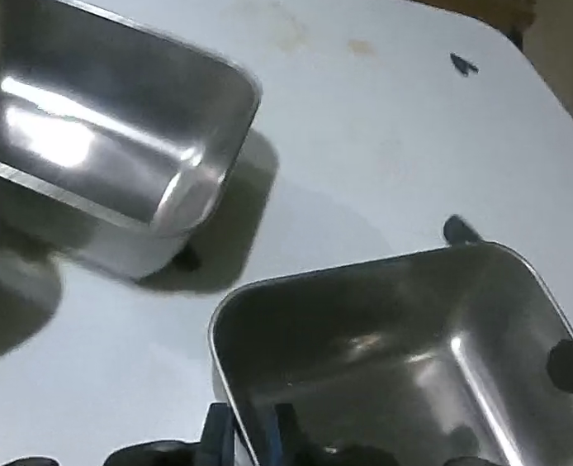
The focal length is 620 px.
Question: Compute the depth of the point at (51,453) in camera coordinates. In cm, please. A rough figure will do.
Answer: ~17 centimeters

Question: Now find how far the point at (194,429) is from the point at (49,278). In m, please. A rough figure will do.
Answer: ~0.08 meters

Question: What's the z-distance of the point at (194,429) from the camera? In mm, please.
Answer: ~197 millimeters

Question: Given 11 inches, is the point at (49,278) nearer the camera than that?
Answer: Yep

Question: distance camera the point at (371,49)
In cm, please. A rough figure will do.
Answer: ~41 centimeters

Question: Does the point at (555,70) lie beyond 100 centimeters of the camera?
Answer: Yep

